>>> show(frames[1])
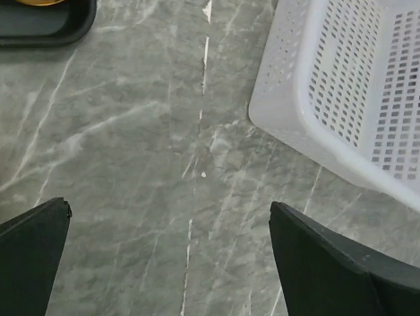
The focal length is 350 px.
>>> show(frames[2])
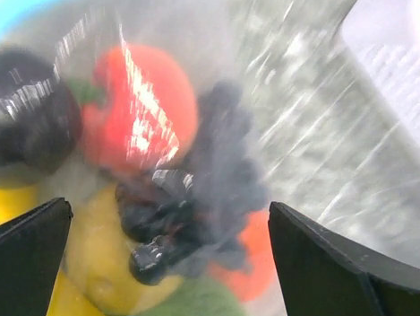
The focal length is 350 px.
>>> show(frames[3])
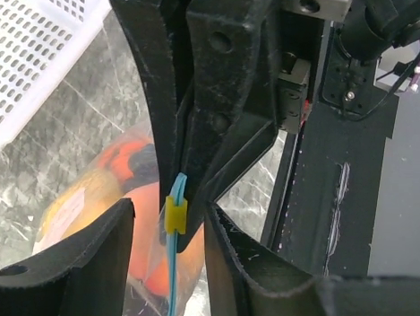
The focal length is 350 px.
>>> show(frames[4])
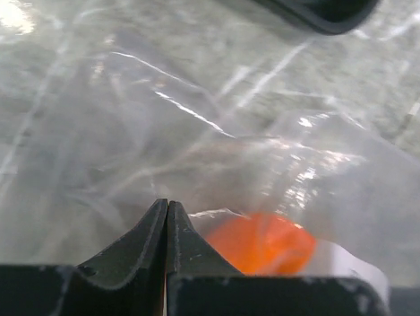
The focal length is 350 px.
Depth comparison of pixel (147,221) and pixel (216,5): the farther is pixel (216,5).
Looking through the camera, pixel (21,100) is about 134 mm away.
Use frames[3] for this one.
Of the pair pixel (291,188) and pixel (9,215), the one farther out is pixel (291,188).
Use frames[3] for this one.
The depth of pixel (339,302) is 32 mm.
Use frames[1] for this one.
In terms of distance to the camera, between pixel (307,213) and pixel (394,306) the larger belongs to pixel (307,213).
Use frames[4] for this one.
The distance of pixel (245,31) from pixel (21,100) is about 113 mm.
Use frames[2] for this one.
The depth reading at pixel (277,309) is 326 mm.
